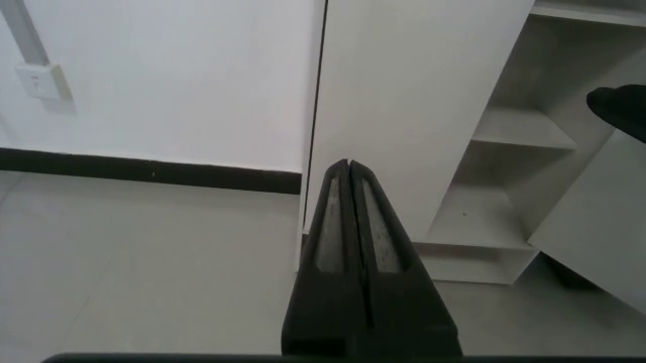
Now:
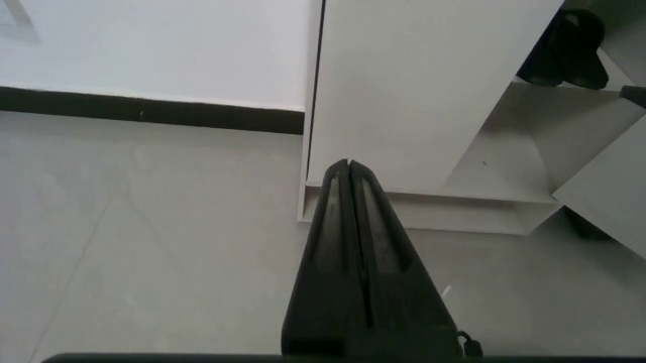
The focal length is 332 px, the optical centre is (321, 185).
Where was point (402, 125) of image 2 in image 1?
[386, 175]
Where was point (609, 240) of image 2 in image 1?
[593, 289]
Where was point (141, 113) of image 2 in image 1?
[154, 174]
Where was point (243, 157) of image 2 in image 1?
[245, 213]
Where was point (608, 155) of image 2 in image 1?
[566, 201]
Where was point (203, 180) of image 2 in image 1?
[207, 234]
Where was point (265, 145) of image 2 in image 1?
[265, 203]
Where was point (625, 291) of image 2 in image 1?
[615, 339]
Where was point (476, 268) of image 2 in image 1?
[467, 316]
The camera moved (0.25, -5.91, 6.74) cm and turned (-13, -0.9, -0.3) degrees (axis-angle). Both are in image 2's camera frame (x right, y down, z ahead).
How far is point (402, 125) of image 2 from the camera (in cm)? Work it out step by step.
Match in image 1: (386, 175)
Lens distortion: small
With the camera's turn undone = (386, 175) rotated by (13, 0.9, 0.3) degrees = (394, 98)
Shift in y = 98 − 125 = -27 px
Pixels from centre = 98 − 185 = -87 px
Depth = (focal length × move down − pixels from centre × move ahead) ÷ shift = (332 × (-5.91) − (-87) × 6.74) ÷ (-27) = (-1962.12 − (-586.38)) ÷ (-27) = -1375.74 ÷ (-27) = 51.0 cm
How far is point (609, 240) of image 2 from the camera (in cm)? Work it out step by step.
Match in image 1: (593, 289)
Lens distortion: small
With the camera's turn undone = (593, 289) rotated by (13, 0.9, 0.3) degrees = (589, 213)
Shift in y = 213 − 240 = -27 px
Pixels from centre = 213 − 185 = 28 px
Depth = (focal length × move down − pixels from centre × move ahead) ÷ shift = (332 × (-5.91) − 28 × 6.74) ÷ (-27) = (-1962.12 − 188.72) ÷ (-27) = -2150.84 ÷ (-27) = 79.7 cm
